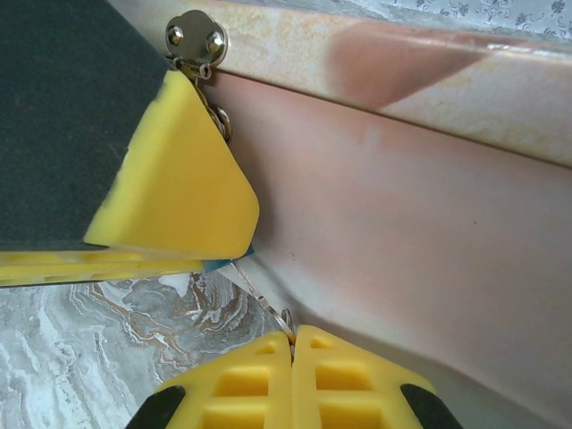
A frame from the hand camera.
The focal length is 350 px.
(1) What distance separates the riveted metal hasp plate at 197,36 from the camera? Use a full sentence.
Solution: The riveted metal hasp plate at 197,36 lies at roughly 3.3 inches from the camera.
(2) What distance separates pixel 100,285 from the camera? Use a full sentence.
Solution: Pixel 100,285 lies at roughly 8.7 inches from the camera.
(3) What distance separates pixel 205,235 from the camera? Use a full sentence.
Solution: Pixel 205,235 lies at roughly 3.0 inches from the camera.
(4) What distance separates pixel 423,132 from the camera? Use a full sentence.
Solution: Pixel 423,132 lies at roughly 2.4 inches from the camera.
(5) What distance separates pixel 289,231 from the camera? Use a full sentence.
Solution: Pixel 289,231 lies at roughly 3.6 inches from the camera.
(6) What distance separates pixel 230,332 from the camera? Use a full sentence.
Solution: Pixel 230,332 lies at roughly 7.8 inches from the camera.
